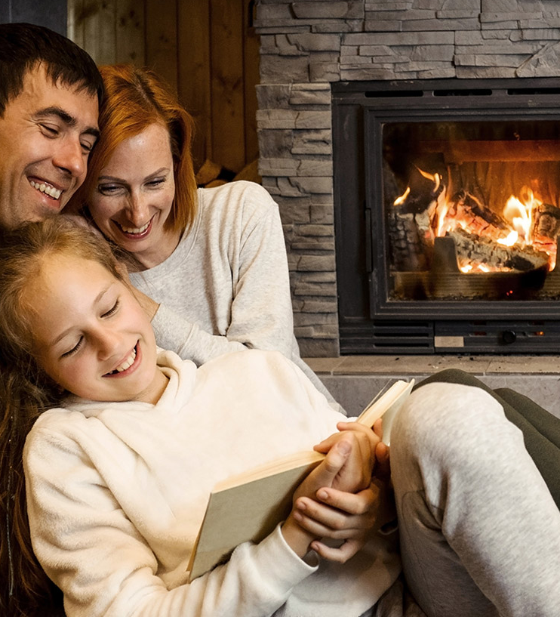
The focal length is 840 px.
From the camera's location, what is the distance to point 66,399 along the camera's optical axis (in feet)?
3.64

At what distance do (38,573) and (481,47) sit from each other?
186 centimetres

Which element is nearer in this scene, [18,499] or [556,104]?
[18,499]

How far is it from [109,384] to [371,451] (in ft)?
1.15

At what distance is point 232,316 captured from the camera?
162cm

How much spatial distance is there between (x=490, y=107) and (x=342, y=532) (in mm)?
1767

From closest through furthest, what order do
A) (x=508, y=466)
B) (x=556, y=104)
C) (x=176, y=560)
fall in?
(x=508, y=466), (x=176, y=560), (x=556, y=104)

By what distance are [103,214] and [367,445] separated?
2.65 feet

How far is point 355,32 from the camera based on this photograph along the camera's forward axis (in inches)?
93.4

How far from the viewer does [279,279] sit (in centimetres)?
169

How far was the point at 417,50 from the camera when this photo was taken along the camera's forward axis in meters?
2.36

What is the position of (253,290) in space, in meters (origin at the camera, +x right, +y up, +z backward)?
(-0.05, 0.04, -1.65)

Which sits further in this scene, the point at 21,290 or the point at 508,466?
the point at 21,290

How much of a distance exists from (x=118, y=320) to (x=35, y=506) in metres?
0.25

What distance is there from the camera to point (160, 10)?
2.87m

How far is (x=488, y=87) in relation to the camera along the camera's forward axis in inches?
93.2

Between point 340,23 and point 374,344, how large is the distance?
931 millimetres

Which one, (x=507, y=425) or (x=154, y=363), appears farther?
(x=154, y=363)

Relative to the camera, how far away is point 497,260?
2.51m

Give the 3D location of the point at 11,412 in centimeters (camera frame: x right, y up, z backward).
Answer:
(-35, -14, -110)

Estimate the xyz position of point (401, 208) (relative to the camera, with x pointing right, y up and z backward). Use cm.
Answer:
(36, 30, -252)

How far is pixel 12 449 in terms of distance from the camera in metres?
1.10

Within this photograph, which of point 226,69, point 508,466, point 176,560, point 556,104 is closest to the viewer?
point 508,466
